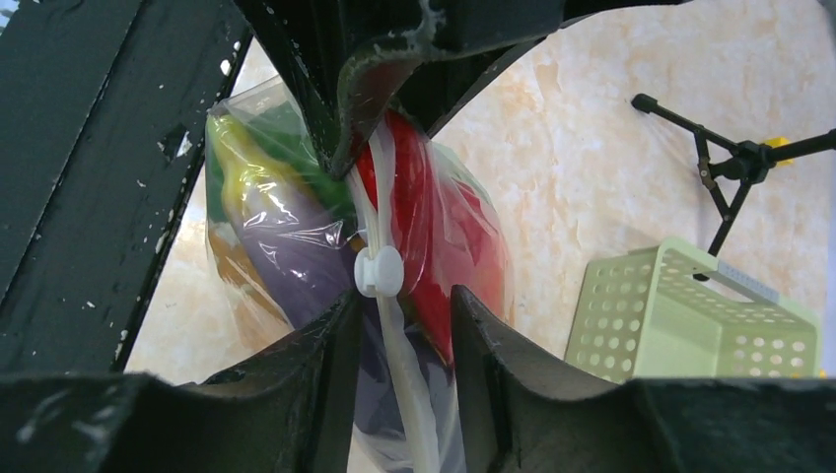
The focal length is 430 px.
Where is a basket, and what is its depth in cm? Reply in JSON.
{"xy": [744, 347], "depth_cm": 42.1}
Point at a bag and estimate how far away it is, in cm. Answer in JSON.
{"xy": [309, 236], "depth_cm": 14.6}
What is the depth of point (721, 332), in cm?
44.3
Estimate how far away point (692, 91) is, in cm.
47.4
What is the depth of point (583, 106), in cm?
41.0
